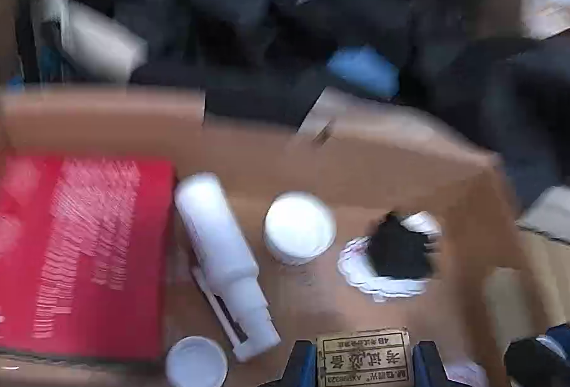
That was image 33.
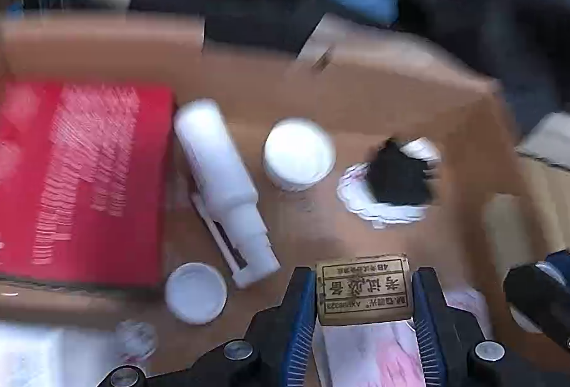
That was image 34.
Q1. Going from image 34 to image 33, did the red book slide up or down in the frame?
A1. down

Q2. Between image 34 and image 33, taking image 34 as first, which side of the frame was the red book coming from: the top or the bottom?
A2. the top

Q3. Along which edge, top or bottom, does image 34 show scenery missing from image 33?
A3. bottom

